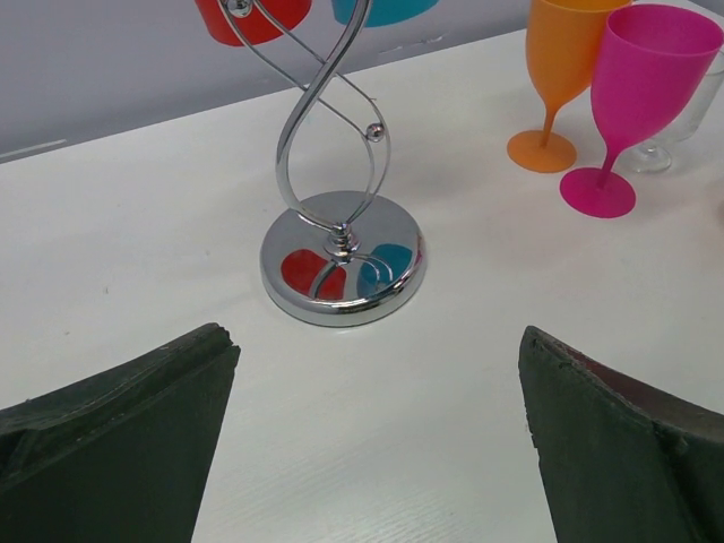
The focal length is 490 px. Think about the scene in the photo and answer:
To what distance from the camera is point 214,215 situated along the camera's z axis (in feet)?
1.621

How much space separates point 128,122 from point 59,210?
16.4cm

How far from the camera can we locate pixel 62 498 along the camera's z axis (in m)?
0.076

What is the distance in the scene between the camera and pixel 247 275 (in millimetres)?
443

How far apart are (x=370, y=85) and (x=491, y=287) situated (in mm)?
346

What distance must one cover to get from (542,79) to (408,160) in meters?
0.155

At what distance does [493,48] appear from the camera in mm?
679

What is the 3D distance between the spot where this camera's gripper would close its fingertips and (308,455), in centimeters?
22.1

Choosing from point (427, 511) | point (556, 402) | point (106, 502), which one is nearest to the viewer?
point (106, 502)

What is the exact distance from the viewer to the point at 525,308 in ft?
1.318

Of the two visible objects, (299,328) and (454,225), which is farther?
(454,225)

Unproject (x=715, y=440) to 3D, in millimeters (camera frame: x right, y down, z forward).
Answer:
(46, 22, 61)

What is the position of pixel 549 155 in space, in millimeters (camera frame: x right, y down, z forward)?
(203, -126, 522)

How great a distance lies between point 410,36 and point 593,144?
0.300 m

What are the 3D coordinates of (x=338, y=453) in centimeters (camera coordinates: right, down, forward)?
(-1.6, 12.5, 33.7)

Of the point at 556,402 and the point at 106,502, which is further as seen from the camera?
the point at 556,402

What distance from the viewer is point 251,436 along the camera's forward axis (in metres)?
0.349

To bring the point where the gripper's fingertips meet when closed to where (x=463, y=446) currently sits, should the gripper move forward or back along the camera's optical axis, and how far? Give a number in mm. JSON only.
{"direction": "forward", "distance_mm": 184}

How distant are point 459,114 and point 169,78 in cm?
35.4

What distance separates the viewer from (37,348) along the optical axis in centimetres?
40.8

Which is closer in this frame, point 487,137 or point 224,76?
point 487,137

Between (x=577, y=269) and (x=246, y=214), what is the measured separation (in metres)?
0.317

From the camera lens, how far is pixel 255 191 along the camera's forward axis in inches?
20.16

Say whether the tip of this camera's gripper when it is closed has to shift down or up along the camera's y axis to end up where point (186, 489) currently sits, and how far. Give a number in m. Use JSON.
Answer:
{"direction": "down", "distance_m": 0.034}

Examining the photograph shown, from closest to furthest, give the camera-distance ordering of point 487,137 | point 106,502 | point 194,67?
point 106,502 < point 487,137 < point 194,67

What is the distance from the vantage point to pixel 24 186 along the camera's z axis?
54.0 centimetres

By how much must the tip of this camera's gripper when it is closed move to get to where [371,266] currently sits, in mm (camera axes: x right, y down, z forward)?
(5, -23, 269)
